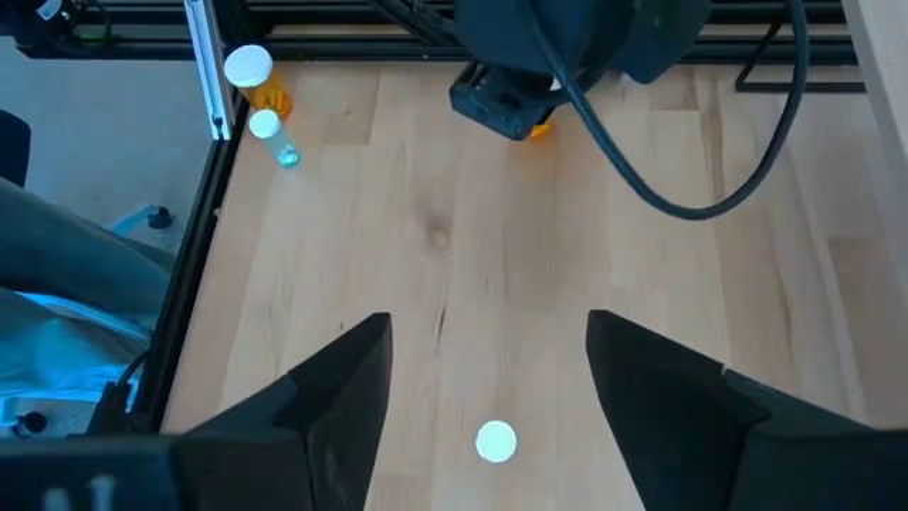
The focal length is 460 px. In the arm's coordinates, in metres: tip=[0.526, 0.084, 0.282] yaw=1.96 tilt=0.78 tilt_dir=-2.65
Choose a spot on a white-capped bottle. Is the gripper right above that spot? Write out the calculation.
White-capped bottle: pixel (495, 443)
Going straight down, the gripper lands at: (504, 417)
Offset right in the image ~ -0.006 m
Offset up in the image ~ -0.020 m
Image right, in the arm's axes = (cos(yaw), sin(yaw)) = (cos(1.96), sin(1.96)) = (-0.379, 0.925)
Image up, in the arm's axes = (-sin(yaw), cos(yaw)) = (-0.925, -0.379)
Move = offset right * image right + offset up * image up = -0.006 * (-0.379, 0.925) + (-0.020) * (-0.925, -0.379) = (0.021, 0.002) m
New position = tip + move = (0.526, 0.084) + (0.021, 0.002) = (0.547, 0.086) m
Length of the move = sqrt(0.021**2 + 0.002**2) = 0.021 m
Lined up (within 0.02 m)? 0.021 >= 0.02, so no
